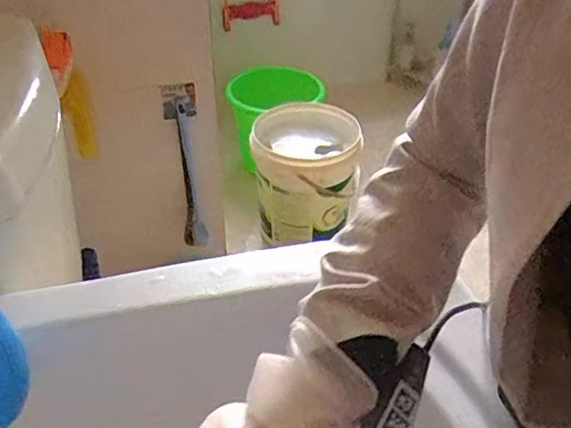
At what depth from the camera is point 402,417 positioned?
343 millimetres

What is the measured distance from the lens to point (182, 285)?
0.499 m

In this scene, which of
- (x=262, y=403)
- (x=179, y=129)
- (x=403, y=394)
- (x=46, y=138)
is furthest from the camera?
(x=179, y=129)

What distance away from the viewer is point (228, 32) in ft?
7.836

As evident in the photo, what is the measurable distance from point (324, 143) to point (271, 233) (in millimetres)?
325

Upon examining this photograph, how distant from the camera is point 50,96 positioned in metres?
1.001

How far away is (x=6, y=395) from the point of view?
397 millimetres

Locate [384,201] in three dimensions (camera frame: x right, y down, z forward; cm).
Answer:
(6.6, -0.8, 37.3)

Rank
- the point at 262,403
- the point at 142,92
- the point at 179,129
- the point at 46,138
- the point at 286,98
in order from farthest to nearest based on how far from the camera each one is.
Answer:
the point at 286,98 → the point at 179,129 → the point at 142,92 → the point at 46,138 → the point at 262,403

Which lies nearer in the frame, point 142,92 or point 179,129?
point 142,92

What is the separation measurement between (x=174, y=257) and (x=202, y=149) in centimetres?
34.6

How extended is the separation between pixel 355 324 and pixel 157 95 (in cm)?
109.9

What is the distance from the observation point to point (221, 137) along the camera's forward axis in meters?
1.699

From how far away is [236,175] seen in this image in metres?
1.794

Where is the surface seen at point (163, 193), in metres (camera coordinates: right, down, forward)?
(-0.335, -0.058, 1.553)

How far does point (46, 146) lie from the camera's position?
1152mm

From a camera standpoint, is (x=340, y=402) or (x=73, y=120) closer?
(x=340, y=402)

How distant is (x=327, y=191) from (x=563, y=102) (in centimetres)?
140.3

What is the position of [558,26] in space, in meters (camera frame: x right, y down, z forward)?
(0.099, -0.068, 0.205)

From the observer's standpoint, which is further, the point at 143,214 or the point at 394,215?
the point at 143,214

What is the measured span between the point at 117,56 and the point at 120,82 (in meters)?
0.067

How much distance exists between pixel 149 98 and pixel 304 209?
1.866ft

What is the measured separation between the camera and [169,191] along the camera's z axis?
1560mm
